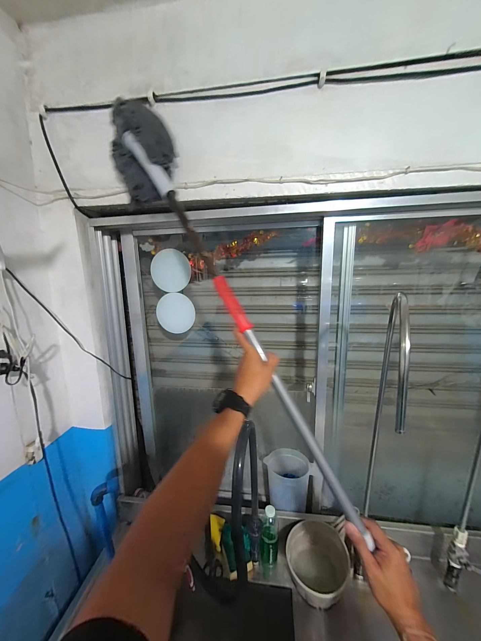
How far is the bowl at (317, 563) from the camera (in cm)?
67.2
